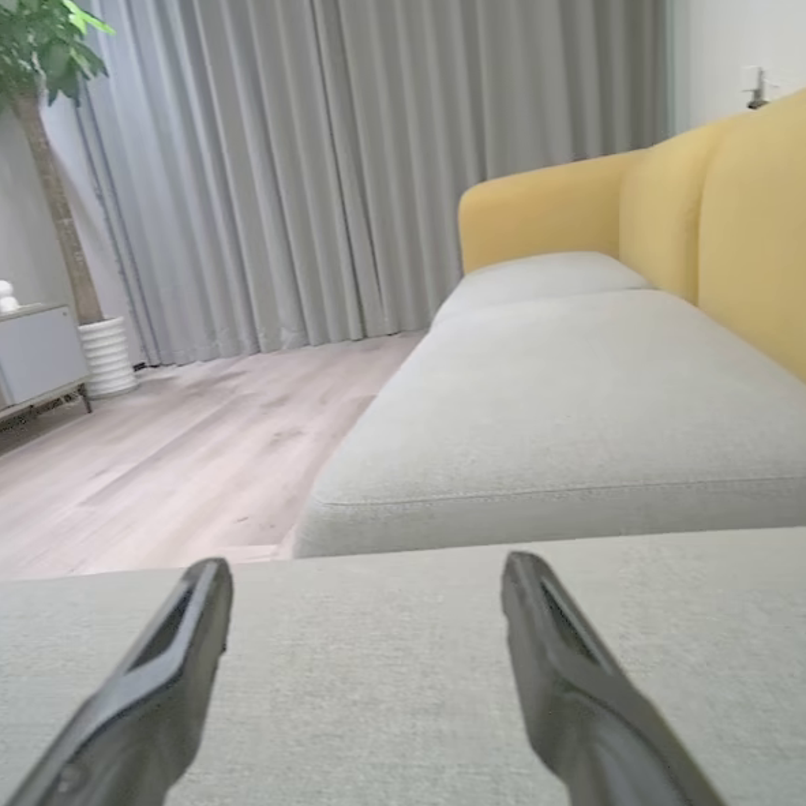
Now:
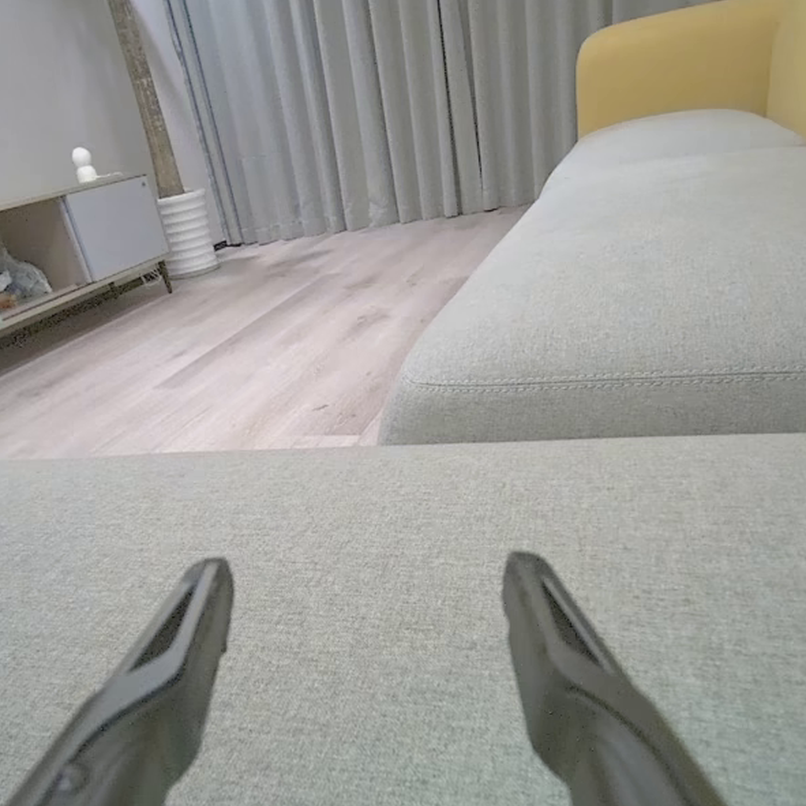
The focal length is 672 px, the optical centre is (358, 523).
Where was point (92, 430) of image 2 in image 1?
[14, 549]
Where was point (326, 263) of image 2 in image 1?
[242, 384]
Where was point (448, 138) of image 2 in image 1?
[350, 272]
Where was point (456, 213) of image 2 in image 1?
[361, 337]
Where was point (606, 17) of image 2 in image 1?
[481, 172]
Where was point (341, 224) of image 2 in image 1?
[255, 347]
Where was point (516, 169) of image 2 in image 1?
[413, 298]
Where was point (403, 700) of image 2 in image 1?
[305, 743]
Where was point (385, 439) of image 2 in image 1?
[298, 551]
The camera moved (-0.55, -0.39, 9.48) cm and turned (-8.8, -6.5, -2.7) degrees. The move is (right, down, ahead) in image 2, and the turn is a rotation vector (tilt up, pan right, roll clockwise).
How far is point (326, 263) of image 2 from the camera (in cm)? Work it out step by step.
Same point in image 1: (242, 384)
Lens distortion: small
Without the rotation = (242, 384) rotated by (8.8, 6.5, 2.7) degrees = (325, 271)
Parallax in y = 271 − 263 = 8 px, too small to triangulate
Depth by eye ≈ 287.9 cm
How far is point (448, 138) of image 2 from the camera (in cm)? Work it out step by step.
Same point in image 1: (350, 272)
Lens distortion: small
Without the rotation = (350, 272) rotated by (8.8, 6.5, 2.7) degrees = (444, 146)
Parallax in y = 146 − 138 = 8 px, too small to triangulate
Depth by eye ≈ 324.3 cm
